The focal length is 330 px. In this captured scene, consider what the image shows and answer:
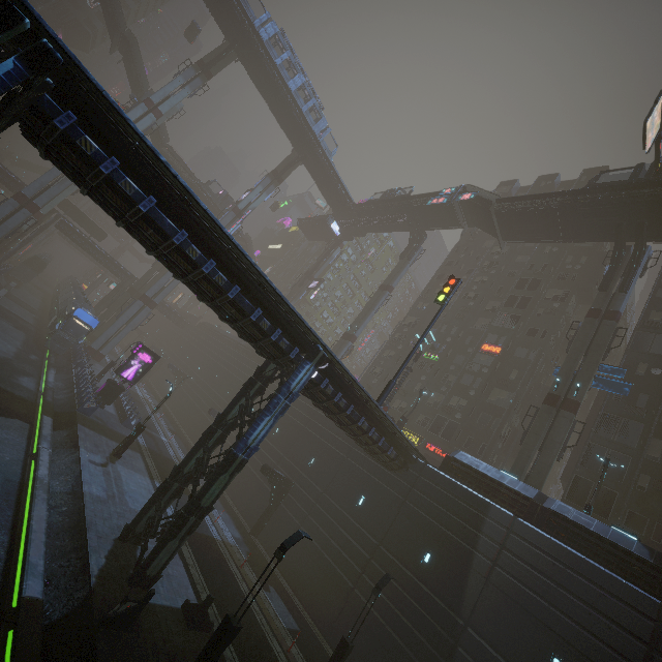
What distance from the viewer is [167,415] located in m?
42.8

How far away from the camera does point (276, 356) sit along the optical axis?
15.4 meters

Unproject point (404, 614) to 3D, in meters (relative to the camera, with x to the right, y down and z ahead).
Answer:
(4.09, 15.70, 18.30)

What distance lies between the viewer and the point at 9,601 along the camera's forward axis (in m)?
10.2

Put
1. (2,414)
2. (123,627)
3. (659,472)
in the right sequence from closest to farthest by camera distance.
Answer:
(123,627)
(2,414)
(659,472)

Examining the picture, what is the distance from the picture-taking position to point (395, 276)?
46.5 metres

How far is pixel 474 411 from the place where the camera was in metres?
35.0

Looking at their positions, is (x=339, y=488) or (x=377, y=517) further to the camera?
(x=339, y=488)

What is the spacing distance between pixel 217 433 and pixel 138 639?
762 centimetres

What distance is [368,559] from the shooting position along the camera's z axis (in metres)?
21.1

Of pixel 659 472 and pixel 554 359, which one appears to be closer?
pixel 659 472

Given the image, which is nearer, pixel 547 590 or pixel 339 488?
pixel 547 590

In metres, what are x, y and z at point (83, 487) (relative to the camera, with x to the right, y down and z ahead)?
(-12.19, 7.71, 16.28)

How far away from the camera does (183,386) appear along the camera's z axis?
4962cm

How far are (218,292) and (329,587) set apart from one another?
20396 millimetres

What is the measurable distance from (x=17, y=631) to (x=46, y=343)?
1295 inches

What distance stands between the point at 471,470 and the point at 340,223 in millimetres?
46728

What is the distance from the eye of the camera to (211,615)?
14469 millimetres

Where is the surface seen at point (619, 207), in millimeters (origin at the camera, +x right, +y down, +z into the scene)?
(24015, -10305, 27594)

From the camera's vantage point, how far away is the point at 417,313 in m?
47.5

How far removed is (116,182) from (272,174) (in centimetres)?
4583

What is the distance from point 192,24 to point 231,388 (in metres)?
59.7

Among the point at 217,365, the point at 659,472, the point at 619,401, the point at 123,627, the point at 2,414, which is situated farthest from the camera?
the point at 217,365
